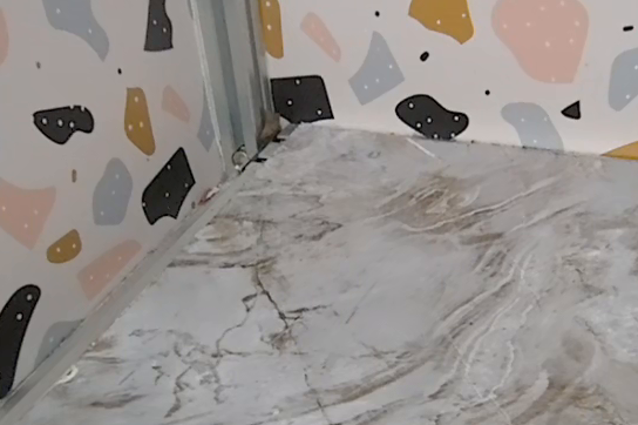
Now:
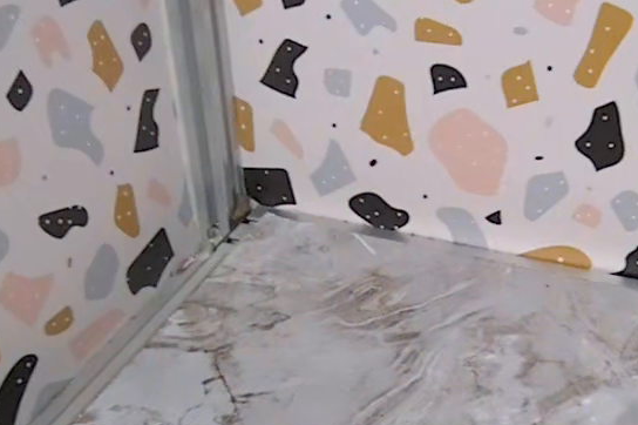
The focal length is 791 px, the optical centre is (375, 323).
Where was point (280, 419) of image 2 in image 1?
[343, 334]
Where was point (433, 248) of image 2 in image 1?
[500, 152]
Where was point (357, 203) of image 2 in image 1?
[405, 110]
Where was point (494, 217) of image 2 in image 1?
[571, 110]
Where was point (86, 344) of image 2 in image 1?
[98, 278]
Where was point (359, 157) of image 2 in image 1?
[407, 51]
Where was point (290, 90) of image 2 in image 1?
out of view
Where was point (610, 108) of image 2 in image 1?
out of view
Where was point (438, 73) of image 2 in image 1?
out of view
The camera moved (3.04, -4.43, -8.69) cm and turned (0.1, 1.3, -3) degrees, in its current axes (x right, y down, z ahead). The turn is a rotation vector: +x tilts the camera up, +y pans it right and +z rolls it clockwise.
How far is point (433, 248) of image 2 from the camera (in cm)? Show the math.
Same point in image 1: (500, 152)
Lens distortion: small, but non-square pixels can throw off triangulation
Depth by eye ≈ 56.4 cm
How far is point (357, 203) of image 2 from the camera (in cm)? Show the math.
Same point in image 1: (405, 110)
Lens distortion: small, but non-square pixels can throw off triangulation
Depth by eye ≈ 60.8 cm
